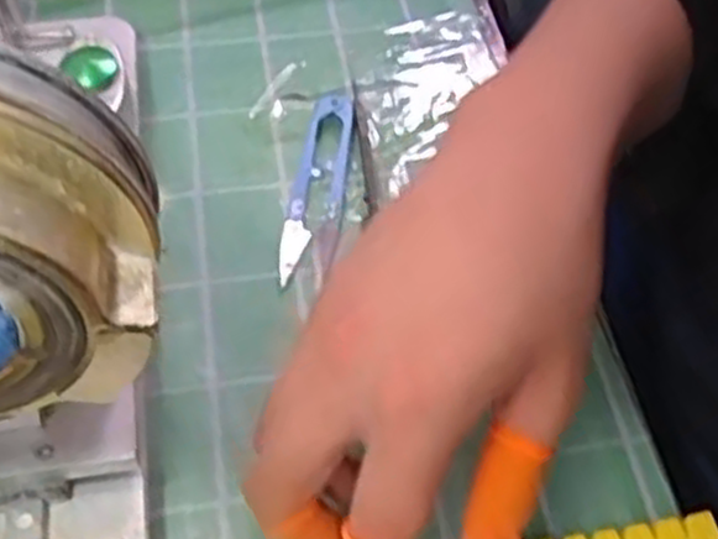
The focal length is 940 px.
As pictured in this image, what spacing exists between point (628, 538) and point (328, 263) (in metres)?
0.164

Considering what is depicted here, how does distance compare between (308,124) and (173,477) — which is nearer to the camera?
(173,477)

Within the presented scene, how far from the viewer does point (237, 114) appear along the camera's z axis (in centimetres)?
45.2

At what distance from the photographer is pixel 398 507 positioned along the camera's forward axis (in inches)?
10.55

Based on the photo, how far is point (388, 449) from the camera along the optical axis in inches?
10.57

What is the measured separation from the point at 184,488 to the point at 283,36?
24.2 centimetres

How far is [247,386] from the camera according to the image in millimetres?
373

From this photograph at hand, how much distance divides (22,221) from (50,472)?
13.9 cm

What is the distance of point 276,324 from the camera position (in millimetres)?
388

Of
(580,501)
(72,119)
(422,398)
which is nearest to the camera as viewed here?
(72,119)

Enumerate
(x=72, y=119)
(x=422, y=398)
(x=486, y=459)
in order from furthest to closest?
(x=486, y=459), (x=422, y=398), (x=72, y=119)

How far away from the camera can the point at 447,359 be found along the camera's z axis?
266 millimetres

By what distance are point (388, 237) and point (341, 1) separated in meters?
0.241

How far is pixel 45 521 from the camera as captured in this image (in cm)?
31.8

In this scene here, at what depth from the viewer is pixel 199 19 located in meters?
0.489

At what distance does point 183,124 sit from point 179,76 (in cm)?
3.2

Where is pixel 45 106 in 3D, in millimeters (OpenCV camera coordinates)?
(-67, -35, 203)

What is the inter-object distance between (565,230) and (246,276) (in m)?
0.166

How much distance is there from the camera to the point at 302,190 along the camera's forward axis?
1.399ft

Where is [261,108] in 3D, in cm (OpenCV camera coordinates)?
(-4.7, -7.8, 45.3)

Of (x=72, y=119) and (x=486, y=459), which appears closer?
(x=72, y=119)

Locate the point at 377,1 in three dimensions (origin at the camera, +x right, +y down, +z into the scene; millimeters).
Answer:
(10, -144, 500)

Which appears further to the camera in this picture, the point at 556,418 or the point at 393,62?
the point at 393,62
